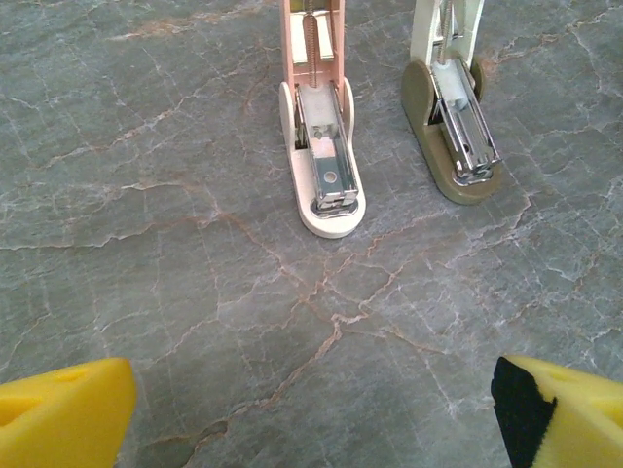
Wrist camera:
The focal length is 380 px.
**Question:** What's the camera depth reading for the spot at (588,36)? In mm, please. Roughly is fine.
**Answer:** about 210 millimetres

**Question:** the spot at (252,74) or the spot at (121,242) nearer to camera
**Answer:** the spot at (121,242)

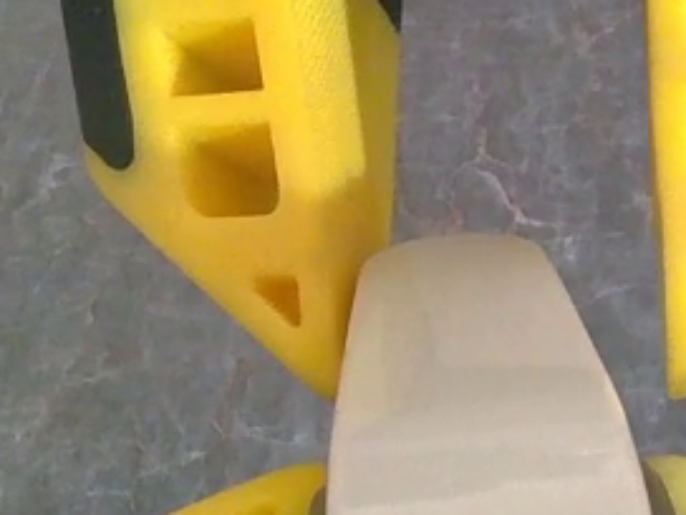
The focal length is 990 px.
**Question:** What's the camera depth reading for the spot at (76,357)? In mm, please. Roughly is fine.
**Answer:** about 357 millimetres

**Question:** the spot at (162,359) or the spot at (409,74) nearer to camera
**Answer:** the spot at (162,359)

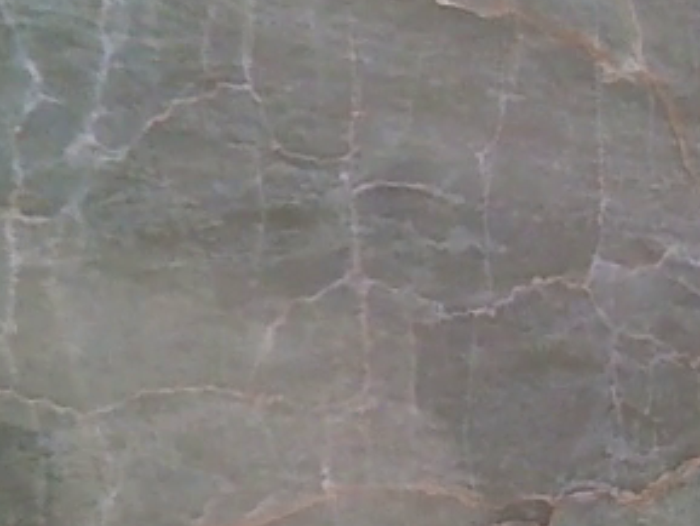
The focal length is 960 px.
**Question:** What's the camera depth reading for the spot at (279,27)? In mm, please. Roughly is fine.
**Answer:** about 144 millimetres

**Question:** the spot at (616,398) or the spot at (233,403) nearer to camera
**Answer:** the spot at (233,403)

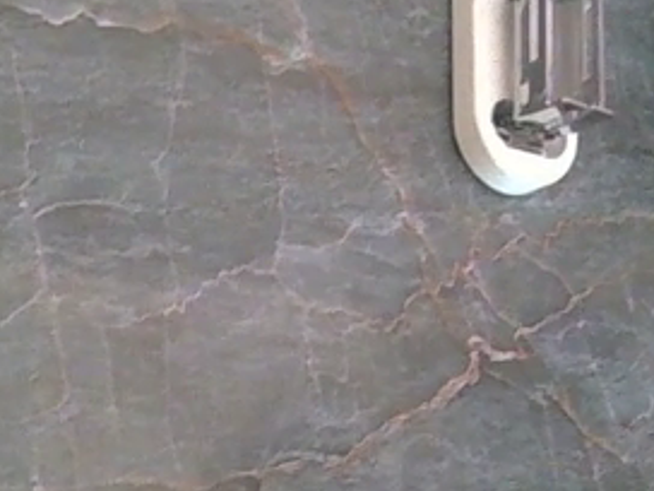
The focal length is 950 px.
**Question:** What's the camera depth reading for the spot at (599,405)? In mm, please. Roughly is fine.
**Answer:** about 201 millimetres

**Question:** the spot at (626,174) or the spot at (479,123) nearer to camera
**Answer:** the spot at (479,123)

